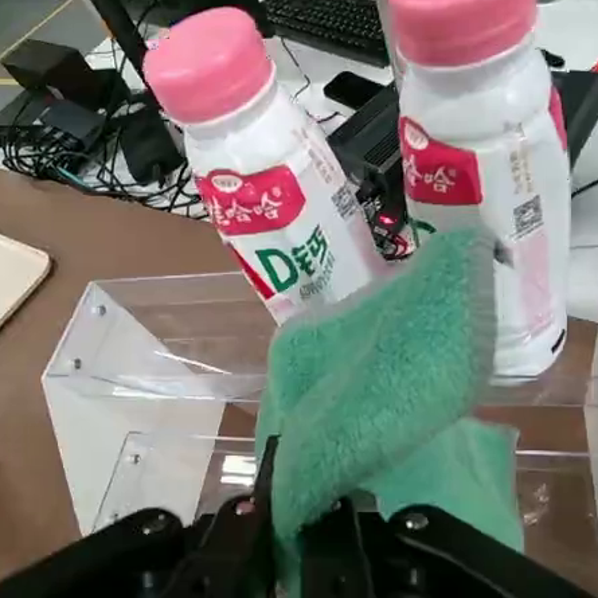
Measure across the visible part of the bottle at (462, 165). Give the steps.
True size ≈ 5.4 cm
Edges: (404, 171), (568, 156)
Size in the image = √((568 - 404)² + (171 - 156)²) = 165 px
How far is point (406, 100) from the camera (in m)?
0.167
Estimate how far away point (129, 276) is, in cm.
71.1
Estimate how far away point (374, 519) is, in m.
0.110
